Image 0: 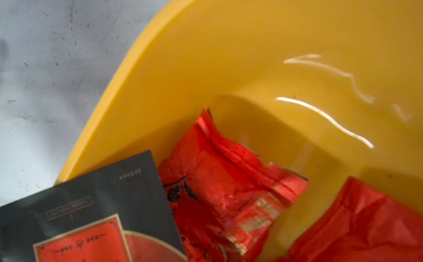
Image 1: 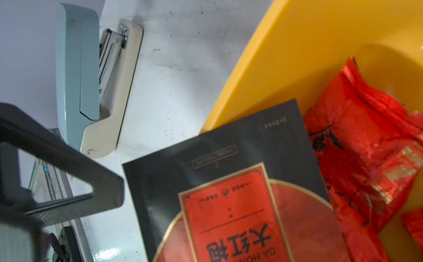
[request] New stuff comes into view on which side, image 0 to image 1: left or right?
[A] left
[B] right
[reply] A
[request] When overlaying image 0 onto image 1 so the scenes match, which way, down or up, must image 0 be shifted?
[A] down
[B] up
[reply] B
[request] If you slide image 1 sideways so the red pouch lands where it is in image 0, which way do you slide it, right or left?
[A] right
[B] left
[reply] B
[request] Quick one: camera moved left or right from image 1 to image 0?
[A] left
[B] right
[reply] B
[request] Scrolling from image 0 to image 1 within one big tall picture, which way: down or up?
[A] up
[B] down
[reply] B
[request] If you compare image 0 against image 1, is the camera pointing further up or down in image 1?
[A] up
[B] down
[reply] B
